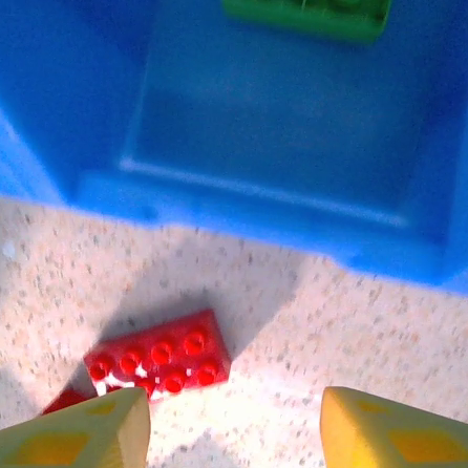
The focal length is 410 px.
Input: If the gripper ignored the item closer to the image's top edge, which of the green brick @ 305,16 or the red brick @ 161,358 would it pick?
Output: the red brick
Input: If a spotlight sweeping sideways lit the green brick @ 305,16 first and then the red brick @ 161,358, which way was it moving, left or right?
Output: left
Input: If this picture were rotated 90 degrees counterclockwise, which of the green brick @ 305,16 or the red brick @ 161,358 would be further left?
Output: the green brick
